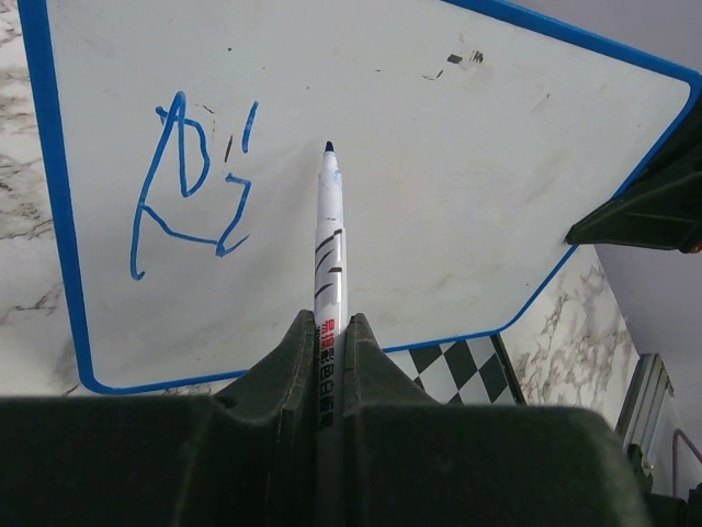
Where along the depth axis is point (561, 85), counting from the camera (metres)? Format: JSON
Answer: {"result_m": 0.196}
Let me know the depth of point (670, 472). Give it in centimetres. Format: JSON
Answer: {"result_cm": 69.6}
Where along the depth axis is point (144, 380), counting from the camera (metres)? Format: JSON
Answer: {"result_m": 0.224}
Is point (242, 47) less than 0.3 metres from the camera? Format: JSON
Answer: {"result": true}
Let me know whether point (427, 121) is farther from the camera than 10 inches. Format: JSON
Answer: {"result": false}
